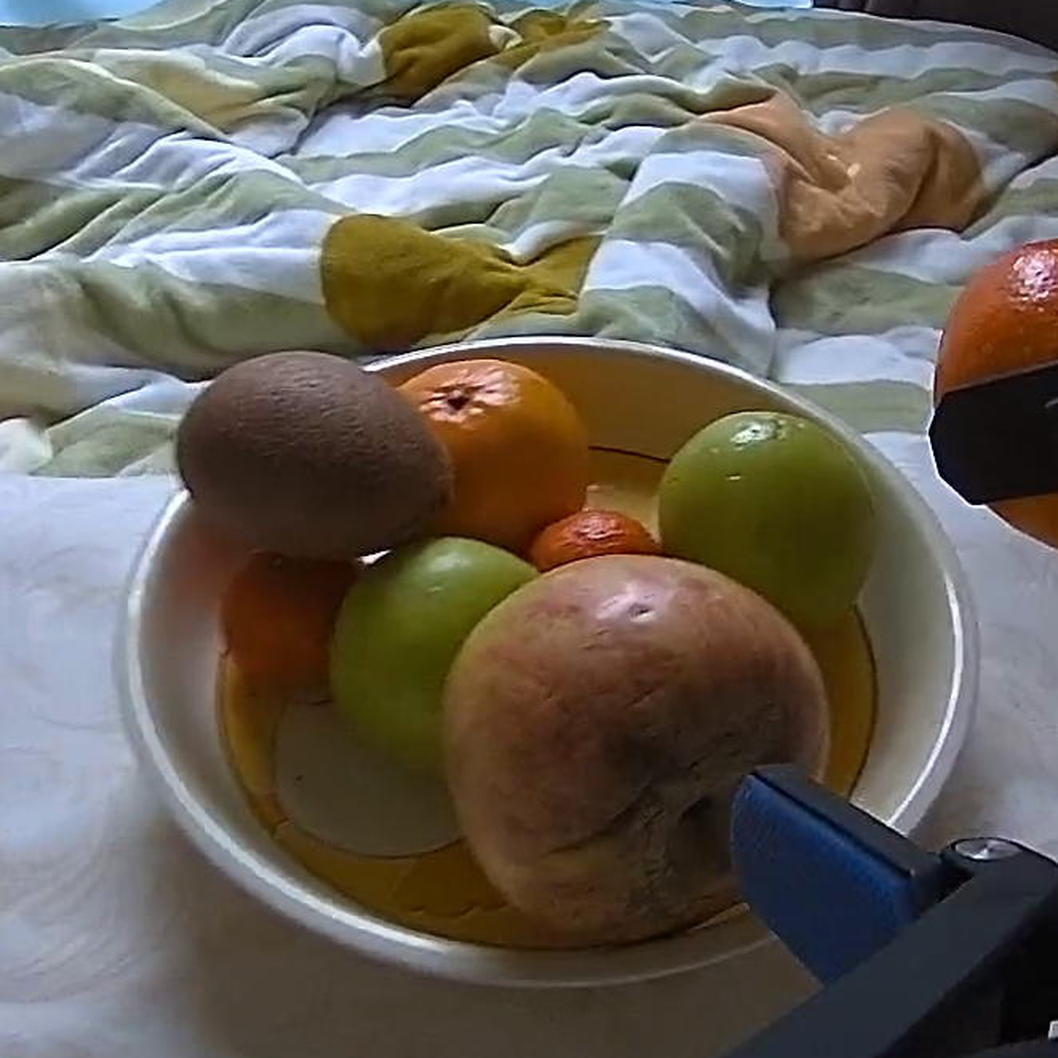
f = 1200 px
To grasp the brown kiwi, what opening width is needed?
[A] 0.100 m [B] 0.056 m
[B] 0.056 m
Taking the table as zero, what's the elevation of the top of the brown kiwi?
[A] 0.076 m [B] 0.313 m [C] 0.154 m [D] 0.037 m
[A] 0.076 m
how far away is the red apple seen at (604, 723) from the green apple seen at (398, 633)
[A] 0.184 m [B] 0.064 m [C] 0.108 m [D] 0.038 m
[B] 0.064 m
